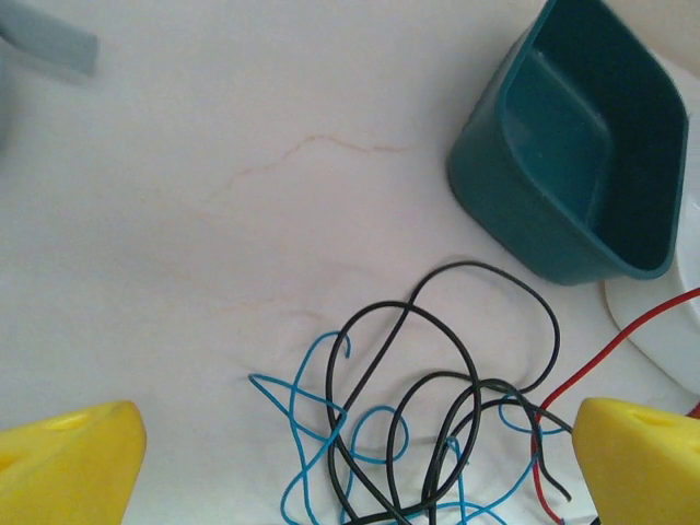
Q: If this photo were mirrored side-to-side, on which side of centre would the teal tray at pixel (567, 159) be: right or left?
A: left
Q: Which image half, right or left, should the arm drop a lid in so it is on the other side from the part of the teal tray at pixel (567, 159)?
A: left
